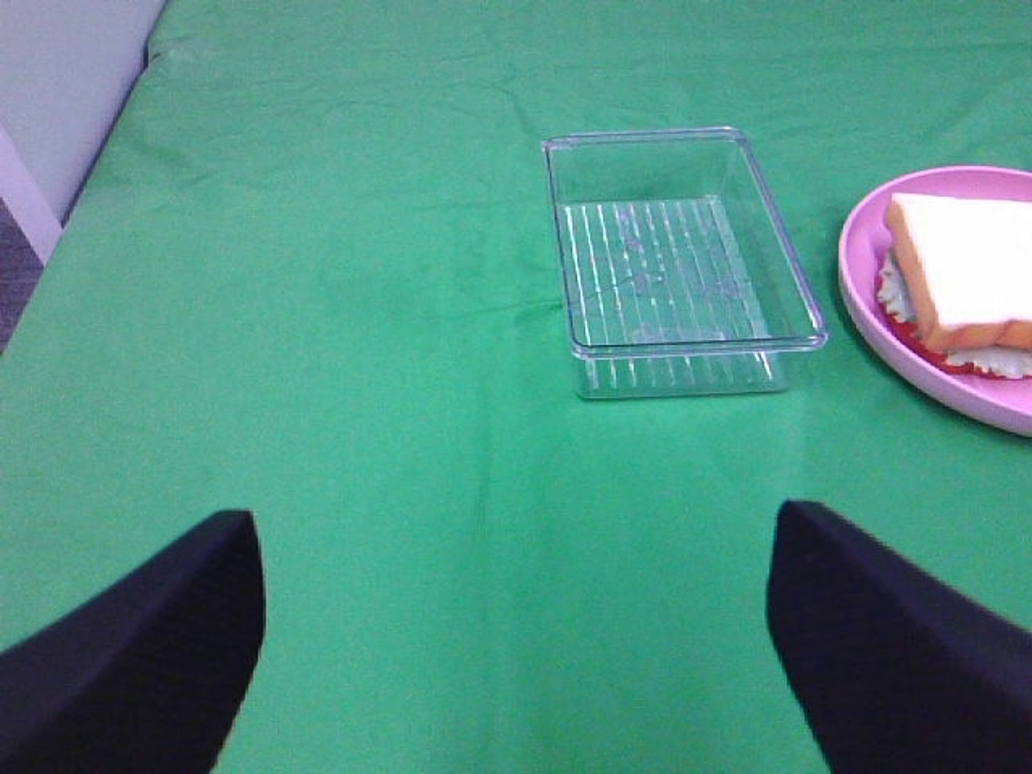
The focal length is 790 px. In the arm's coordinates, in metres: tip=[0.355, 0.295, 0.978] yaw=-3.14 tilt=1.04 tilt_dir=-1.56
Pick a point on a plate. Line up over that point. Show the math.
Plate: at (994, 402)
Spot straight below the gripper: below the image
Gap right in the image ~ 0.247 m
Gap up in the image ~ 0.185 m
Image right, in the arm's axes = (cos(yaw), sin(yaw)) = (cos(-3.14), sin(-3.14)) = (-1.000, -0.002)
Image up, in the arm's axes = (-sin(yaw), cos(yaw)) = (0.002, -1.000)
Move = gap right * image right + gap up * image up = 0.247 * (-1.000, -0.002) + 0.185 * (0.002, -1.000) = (-0.247, -0.185) m
Target = tip + move = (0.355, 0.295) + (-0.247, -0.185) = (0.108, 0.110) m
Distance to move = sqrt((-0.247)**2 + (-0.185)**2) = 0.309 m
Already lined up (within 0.02 m)? 0.309 >= 0.02, so no
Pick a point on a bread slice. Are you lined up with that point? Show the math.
Bread slice: at (961, 249)
Spot straight below the gripper: below the image
Gap right in the image ~ 0.253 m
Gap up in the image ~ 0.275 m
Image right, in the arm's axes = (cos(yaw), sin(yaw)) = (cos(-3.14), sin(-3.14)) = (-1.000, -0.002)
Image up, in the arm's axes = (-sin(yaw), cos(yaw)) = (0.002, -1.000)
Move = gap right * image right + gap up * image up = 0.253 * (-1.000, -0.002) + 0.275 * (0.002, -1.000) = (-0.252, -0.276) m
Target = tip + move = (0.355, 0.295) + (-0.252, -0.276) = (0.103, 0.019) m
Distance to move = sqrt((-0.252)**2 + (-0.276)**2) = 0.374 m
Lined up (within 0.02 m)? 0.374 >= 0.02, so no
